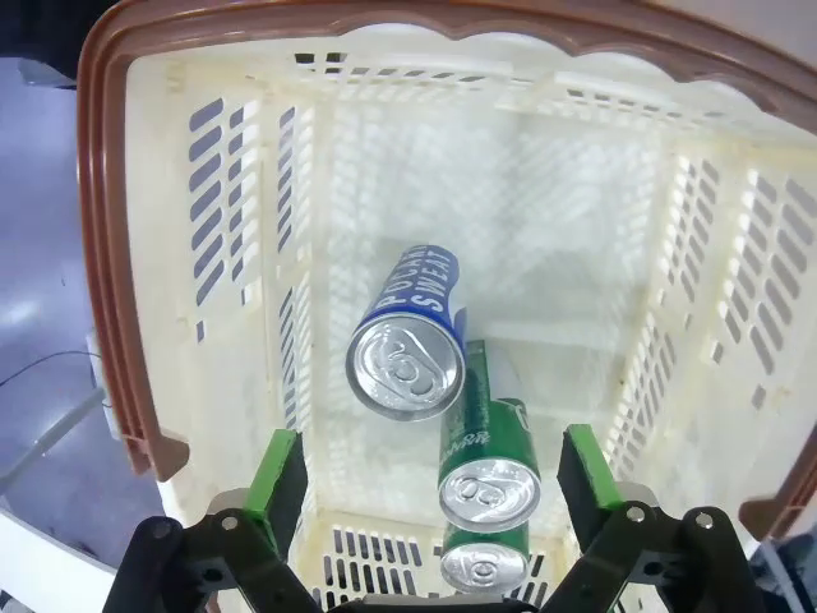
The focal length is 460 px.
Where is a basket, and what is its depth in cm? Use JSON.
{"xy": [193, 256], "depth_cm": 15.5}
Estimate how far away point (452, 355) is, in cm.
18.8
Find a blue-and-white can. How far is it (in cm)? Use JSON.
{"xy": [409, 339], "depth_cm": 18.8}
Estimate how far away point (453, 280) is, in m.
0.252
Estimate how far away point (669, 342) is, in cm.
25.2
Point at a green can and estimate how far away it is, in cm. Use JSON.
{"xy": [488, 461], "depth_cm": 20.9}
